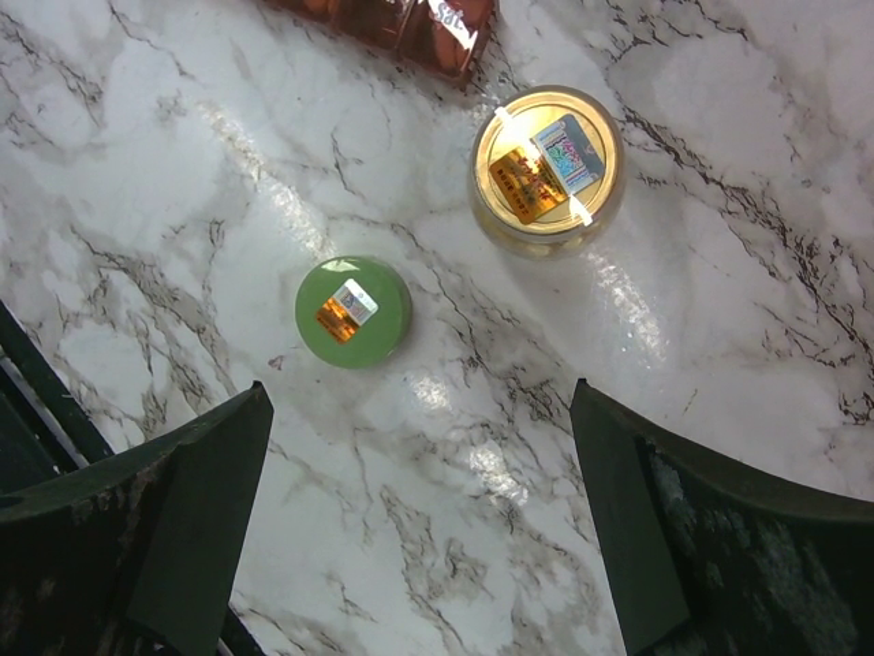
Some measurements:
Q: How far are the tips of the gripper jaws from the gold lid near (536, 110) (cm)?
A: about 8.3 cm
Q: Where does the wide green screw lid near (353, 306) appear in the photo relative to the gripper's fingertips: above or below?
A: above
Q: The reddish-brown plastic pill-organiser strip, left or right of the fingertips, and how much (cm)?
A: right 0.8 cm
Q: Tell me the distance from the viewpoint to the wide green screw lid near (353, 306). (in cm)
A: about 23.2 cm
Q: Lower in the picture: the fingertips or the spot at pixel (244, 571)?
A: the spot at pixel (244, 571)
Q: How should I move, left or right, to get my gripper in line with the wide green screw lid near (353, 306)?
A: left
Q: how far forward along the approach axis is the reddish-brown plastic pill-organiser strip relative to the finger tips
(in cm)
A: about 13.8 cm
